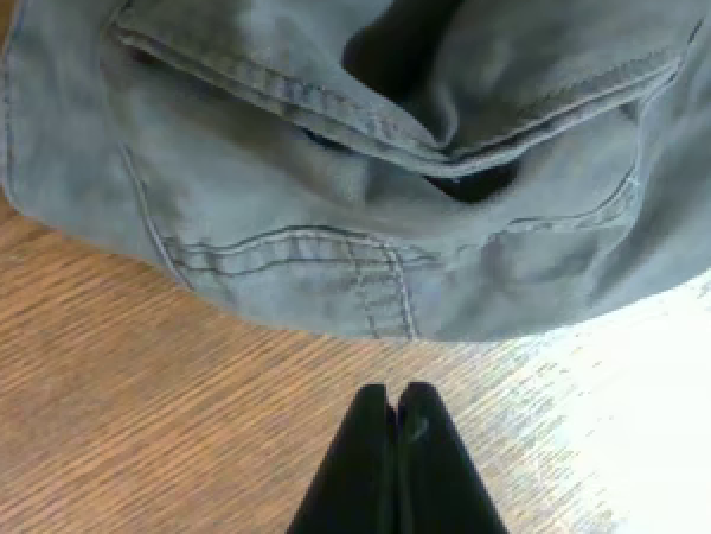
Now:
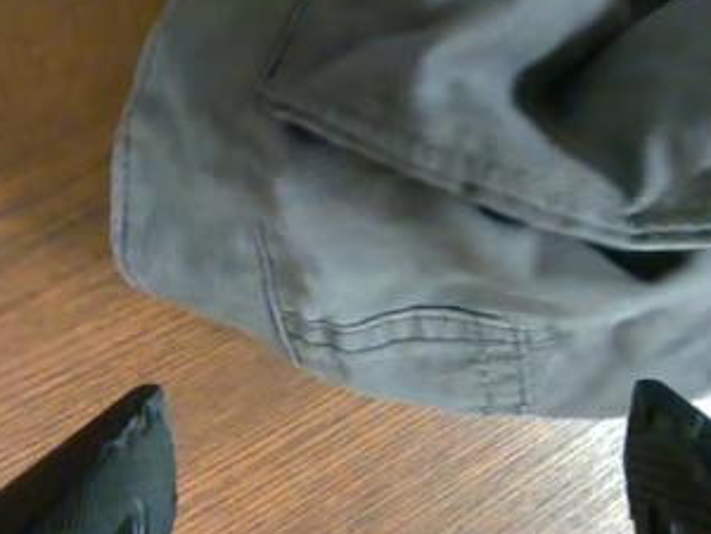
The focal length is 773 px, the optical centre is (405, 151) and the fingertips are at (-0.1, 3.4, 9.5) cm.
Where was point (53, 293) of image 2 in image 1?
out of view
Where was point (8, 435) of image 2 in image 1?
out of view
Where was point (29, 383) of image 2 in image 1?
out of view
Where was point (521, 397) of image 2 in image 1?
[403, 319]
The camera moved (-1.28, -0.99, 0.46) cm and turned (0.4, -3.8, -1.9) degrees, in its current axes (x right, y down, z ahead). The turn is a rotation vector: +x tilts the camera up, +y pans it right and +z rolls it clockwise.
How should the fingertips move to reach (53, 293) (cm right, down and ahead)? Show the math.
Match in image 1: out of view, so can't triangulate
Depth: about 18.7 cm
Right of the camera = (x - centre x) * depth / focal length = (53 - 405) * 18.7 / 773 = -8.5 cm
Down from the camera = (y - centre y) * depth / focal length = (293 - 151) * 18.7 / 773 = 3.4 cm
Offset = (right, down, depth) - fingertips = (-8.5, 3.4, 18.7) - (-0.1, 3.4, 9.5) = (-8.4, 0.0, 9.2) cm
If I closed now, would that point be between the fingertips? no
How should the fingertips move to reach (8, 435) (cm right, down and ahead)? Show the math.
Match in image 1: out of view, so can't triangulate
Depth: about 18.4 cm
Right of the camera: about -9.6 cm
Down from the camera: about 6.8 cm
Offset = (right, down, depth) - fingertips = (-9.6, 6.8, 18.4) - (-0.1, 3.4, 9.5) = (-9.5, 3.4, 8.9) cm
If I closed now, would that point be between the fingertips? no
